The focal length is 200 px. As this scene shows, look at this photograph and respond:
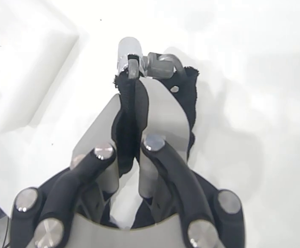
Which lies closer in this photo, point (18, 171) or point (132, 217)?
point (132, 217)

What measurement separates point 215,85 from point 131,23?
10.7 centimetres

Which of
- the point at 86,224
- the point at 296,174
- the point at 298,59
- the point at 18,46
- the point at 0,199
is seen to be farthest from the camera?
the point at 0,199

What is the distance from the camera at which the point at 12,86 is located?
0.698ft

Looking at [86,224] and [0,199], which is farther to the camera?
[0,199]

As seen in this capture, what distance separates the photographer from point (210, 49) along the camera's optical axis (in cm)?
19.1

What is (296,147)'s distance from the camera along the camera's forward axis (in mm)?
193

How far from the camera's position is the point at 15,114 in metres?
0.238

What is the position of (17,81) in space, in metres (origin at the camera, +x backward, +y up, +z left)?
(-0.207, 0.046, 0.146)

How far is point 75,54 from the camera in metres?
0.230

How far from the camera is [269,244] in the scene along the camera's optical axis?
22.2cm

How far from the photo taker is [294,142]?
192 mm

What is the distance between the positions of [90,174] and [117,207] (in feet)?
0.679

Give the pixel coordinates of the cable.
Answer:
[130, 128]

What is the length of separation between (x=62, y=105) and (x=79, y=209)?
20.9 cm

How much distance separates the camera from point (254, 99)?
0.192 meters

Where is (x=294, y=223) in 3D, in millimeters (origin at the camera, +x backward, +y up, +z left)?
(-210, -93, -137)

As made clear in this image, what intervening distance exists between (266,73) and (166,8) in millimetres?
110
